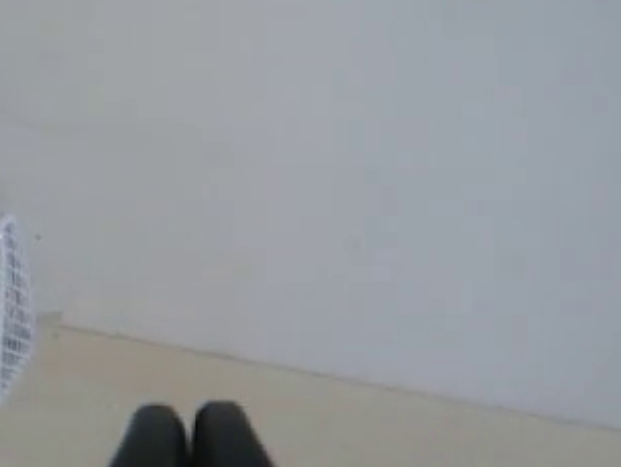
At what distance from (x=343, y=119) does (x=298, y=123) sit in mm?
28

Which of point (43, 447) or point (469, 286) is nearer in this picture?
point (43, 447)

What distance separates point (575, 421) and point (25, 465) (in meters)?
0.36

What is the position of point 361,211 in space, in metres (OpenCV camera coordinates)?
(0.033, -0.015, 0.658)

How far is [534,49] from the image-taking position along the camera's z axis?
0.61m

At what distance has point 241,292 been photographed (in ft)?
2.27

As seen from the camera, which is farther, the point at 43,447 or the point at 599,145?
the point at 599,145

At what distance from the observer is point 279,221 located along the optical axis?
2.189 ft

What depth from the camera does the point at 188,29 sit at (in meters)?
0.62

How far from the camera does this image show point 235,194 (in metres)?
0.66

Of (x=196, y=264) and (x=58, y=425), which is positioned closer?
(x=58, y=425)

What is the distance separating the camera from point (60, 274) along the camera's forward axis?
27.67 inches

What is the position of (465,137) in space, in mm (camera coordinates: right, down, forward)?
(94, -59, 632)

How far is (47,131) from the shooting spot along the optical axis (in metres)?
0.66

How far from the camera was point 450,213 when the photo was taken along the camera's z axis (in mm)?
653

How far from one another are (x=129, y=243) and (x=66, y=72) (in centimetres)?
12.6

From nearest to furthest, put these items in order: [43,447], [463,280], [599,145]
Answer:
1. [43,447]
2. [599,145]
3. [463,280]

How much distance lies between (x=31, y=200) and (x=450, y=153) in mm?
285

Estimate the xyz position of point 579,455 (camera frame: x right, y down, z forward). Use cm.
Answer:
(16.7, 13.9, 66.3)

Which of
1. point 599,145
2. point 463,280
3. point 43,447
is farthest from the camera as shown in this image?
point 463,280

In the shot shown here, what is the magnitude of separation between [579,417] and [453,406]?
0.08 metres

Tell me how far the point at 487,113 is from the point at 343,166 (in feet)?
0.31

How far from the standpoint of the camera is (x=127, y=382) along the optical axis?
0.66 metres
